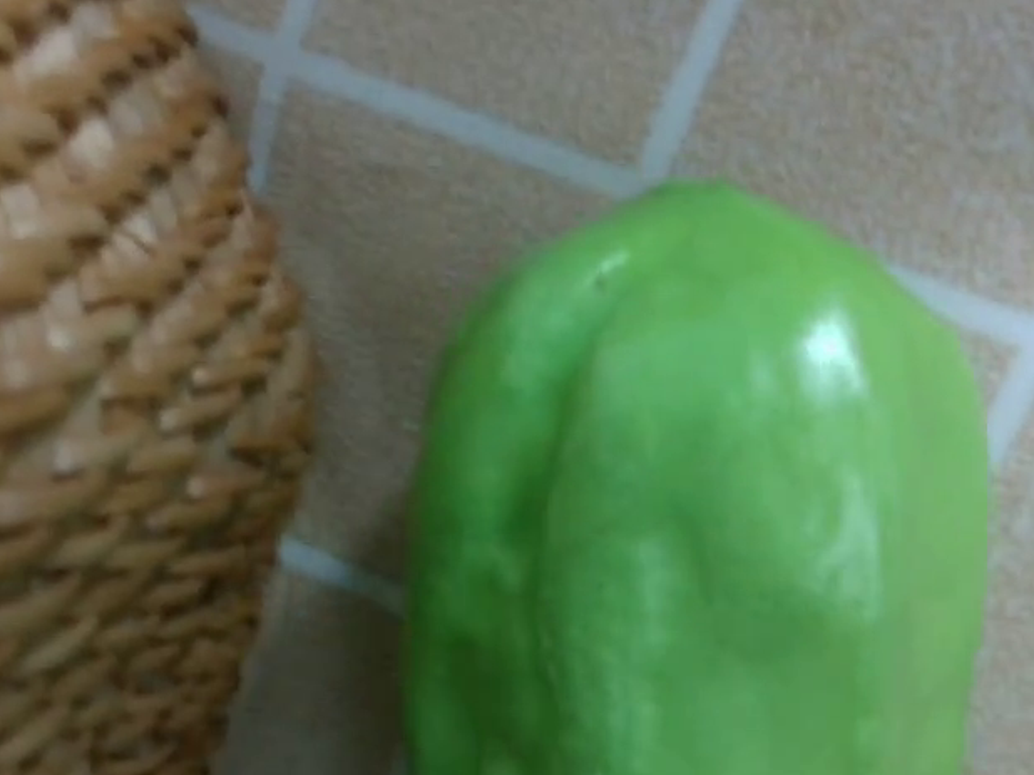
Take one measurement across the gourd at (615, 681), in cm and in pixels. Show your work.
True size ≈ 4.4 cm
Opposite edges: (404, 673), (969, 695)
Size in pixels = √((969 - 404)² + (695 - 673)²) = 565 px
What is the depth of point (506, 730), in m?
0.12
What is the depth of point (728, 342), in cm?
10.2
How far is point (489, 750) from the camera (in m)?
0.12
